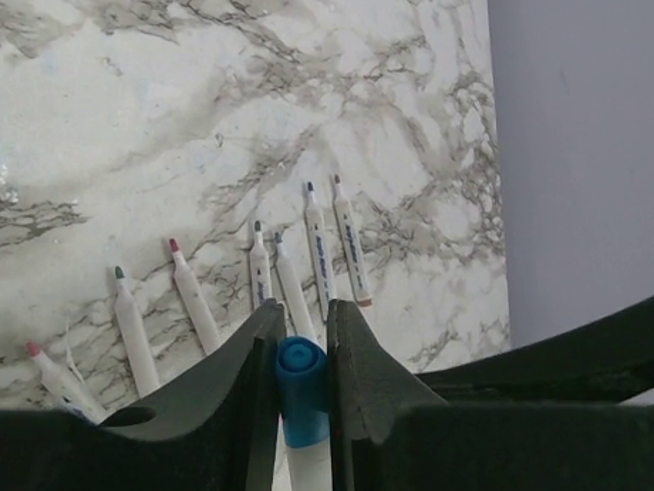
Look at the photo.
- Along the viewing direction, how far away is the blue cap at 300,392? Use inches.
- 5.0 inches
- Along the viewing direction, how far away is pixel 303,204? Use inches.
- 16.4 inches
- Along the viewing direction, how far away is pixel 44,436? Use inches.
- 1.3 inches
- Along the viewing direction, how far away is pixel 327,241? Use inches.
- 17.3 inches
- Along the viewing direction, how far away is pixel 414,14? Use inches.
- 21.6 inches
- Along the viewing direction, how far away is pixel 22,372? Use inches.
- 10.3 inches
